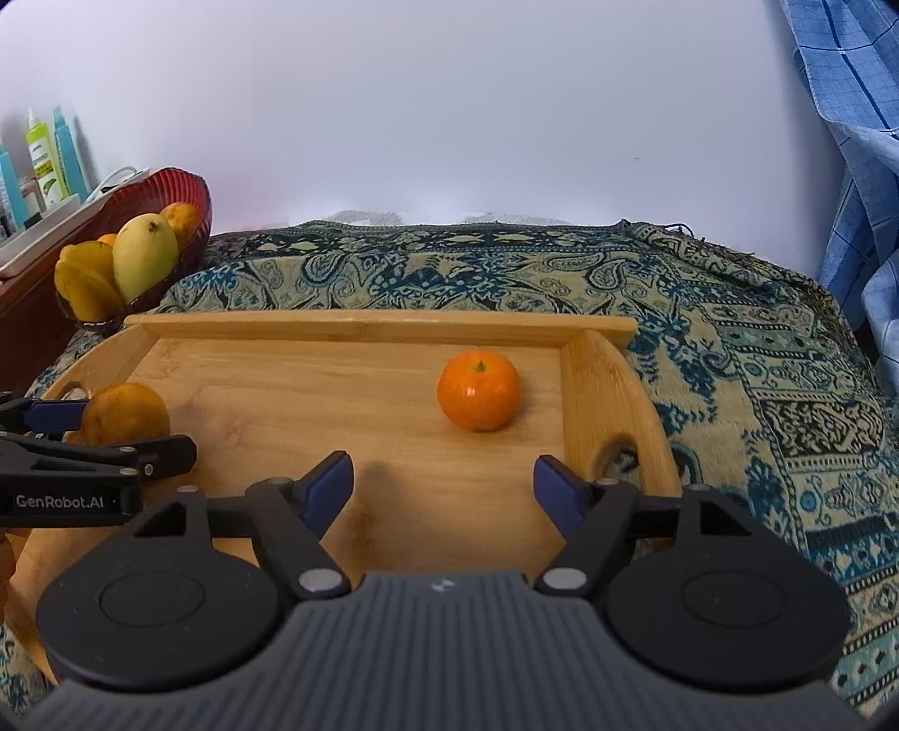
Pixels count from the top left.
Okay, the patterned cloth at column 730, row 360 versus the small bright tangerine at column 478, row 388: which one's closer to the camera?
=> the small bright tangerine
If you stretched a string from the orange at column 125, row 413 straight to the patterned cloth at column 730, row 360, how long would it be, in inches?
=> about 13.7 in
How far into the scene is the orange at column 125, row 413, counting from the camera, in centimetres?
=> about 16.1 cm
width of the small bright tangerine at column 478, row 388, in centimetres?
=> about 3.8 cm
